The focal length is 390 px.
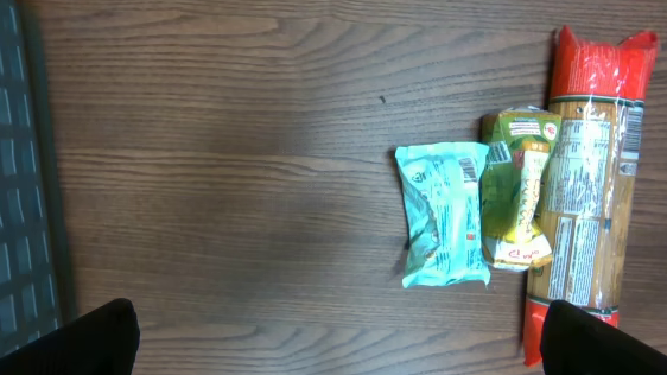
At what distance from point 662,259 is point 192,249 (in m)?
0.451

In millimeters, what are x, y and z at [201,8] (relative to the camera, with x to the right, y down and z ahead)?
(-119, -160, 343)

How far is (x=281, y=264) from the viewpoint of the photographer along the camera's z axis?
363 mm

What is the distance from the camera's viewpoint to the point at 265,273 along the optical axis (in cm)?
36.3

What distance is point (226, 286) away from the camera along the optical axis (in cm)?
36.4

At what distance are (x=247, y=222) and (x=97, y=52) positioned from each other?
0.668 ft

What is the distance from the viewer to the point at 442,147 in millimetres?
340

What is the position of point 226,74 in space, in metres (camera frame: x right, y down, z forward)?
(-0.097, -0.102, 0.348)

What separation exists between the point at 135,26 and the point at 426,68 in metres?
0.265

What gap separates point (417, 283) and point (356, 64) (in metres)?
0.201

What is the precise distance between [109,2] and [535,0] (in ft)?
1.264

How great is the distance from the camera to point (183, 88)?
1.142 feet

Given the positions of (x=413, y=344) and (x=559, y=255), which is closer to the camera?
(x=559, y=255)

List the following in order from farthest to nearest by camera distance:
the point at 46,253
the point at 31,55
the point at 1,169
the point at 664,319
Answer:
the point at 664,319, the point at 31,55, the point at 46,253, the point at 1,169

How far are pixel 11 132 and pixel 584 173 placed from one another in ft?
1.481

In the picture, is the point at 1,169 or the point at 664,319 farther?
the point at 664,319

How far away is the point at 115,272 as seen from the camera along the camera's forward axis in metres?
0.361

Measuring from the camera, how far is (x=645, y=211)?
365mm

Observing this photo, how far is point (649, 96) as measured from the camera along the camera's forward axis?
1.170 ft

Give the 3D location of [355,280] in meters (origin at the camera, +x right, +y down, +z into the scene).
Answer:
(0.021, 0.088, 0.365)

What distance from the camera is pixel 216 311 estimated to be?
0.365 meters

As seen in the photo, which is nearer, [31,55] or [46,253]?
[46,253]

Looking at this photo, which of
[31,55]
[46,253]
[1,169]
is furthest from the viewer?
[31,55]
